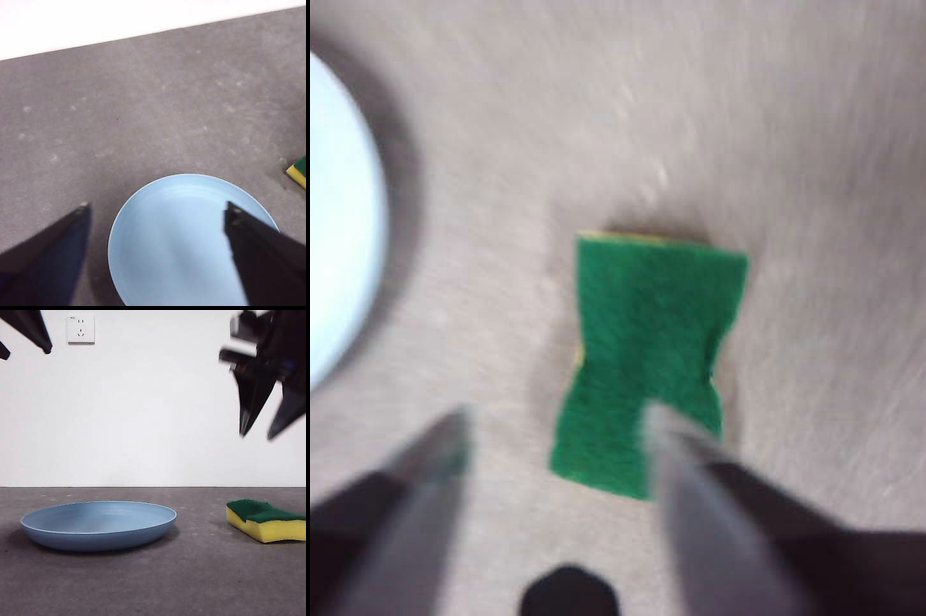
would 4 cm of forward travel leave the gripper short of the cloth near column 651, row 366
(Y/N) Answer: Y
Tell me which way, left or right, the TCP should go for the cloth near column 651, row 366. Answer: Pretty sure it's right.
